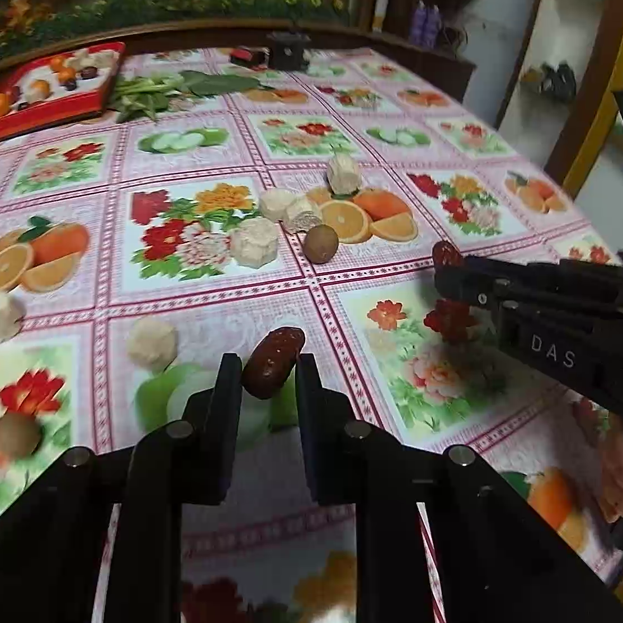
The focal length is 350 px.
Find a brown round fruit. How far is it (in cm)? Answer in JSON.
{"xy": [320, 242], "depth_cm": 19.6}
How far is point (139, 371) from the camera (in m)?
0.152
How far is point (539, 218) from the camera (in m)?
0.268
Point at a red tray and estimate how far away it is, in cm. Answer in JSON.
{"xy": [62, 106], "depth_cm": 30.4}
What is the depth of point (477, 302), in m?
0.142
